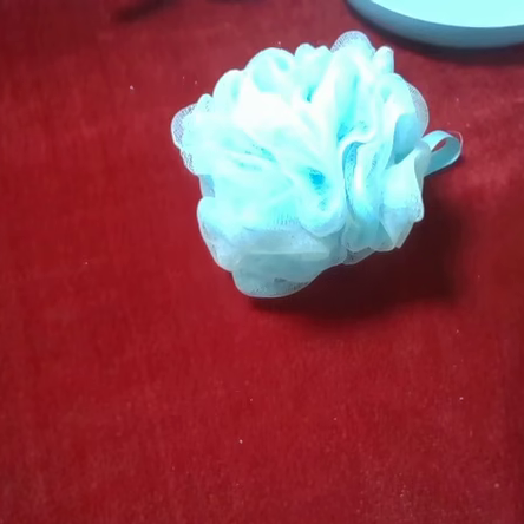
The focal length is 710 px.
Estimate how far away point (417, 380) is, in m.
0.38
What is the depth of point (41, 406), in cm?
37.8
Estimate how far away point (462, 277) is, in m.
0.41
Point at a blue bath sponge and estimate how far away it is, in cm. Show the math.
Position in the image: (309, 159)
Edge pixels: (197, 207), (426, 107)
Span in the image = √((426 - 197)² + (207 - 107)²) = 250 px
Real span ≈ 12.6 cm
Distance = focal length · real span / span in the image = 710 · 12.6 / 250 = 35.8 cm
